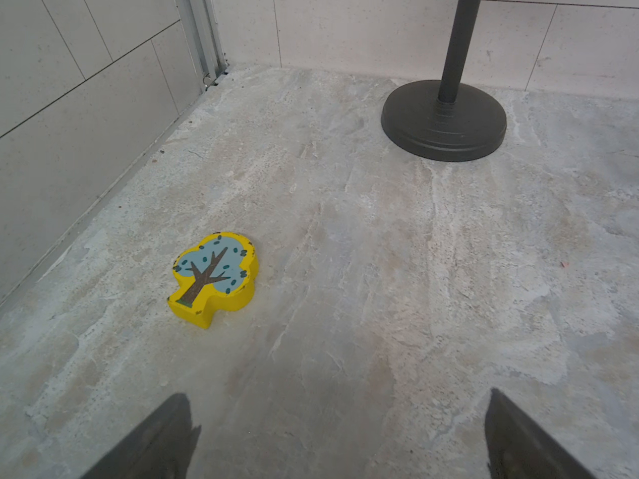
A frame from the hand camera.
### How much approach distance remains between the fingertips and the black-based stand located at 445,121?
It's 0.239 meters.

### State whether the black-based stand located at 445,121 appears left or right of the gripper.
Looks like right.

